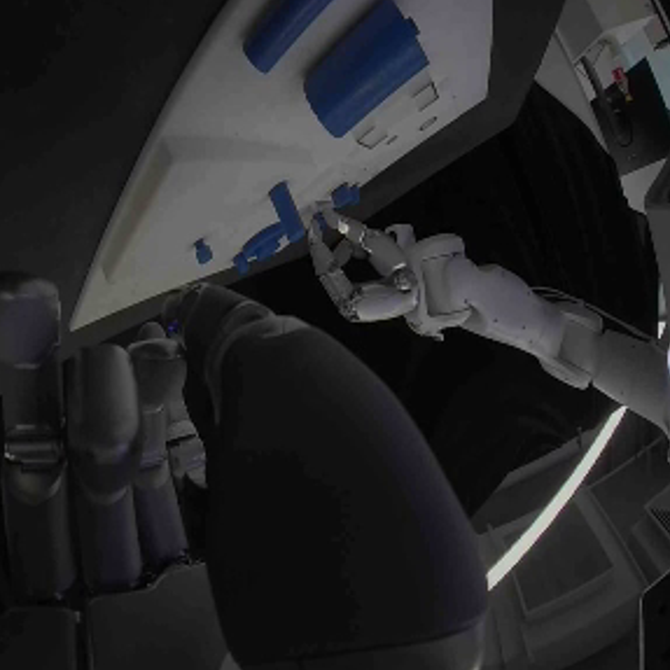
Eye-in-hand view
What depth would a depth sensor at the camera report for the point at (255, 36) in centimeters? -> 9.7 cm
Estimate depth: the point at (136, 120). Report lengths in centimeters. -> 10.3 cm
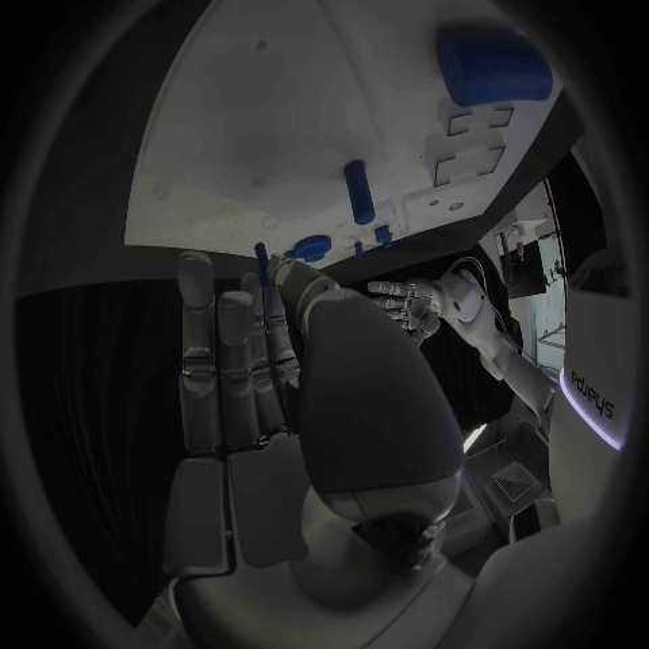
What depth would a depth sensor at the camera report for the point at (276, 249) in centimeters? -> 27.1 cm
Estimate depth: the point at (368, 154). Report lengths in centimeters. -> 12.3 cm
